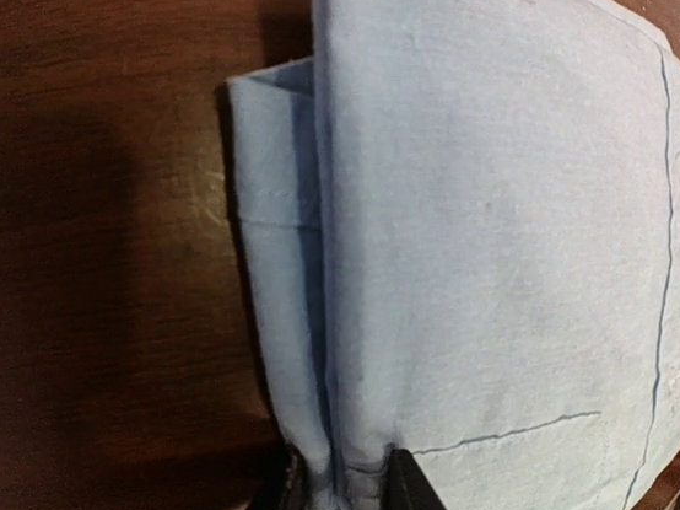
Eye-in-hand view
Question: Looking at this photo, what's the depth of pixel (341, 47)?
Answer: 7.1 cm.

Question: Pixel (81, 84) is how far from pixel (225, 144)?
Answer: 3.3 cm.

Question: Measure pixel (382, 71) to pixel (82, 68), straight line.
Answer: 6.0 cm.

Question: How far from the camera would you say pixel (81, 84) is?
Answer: 6.5 cm.

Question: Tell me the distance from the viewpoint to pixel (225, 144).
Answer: 7.9 cm.

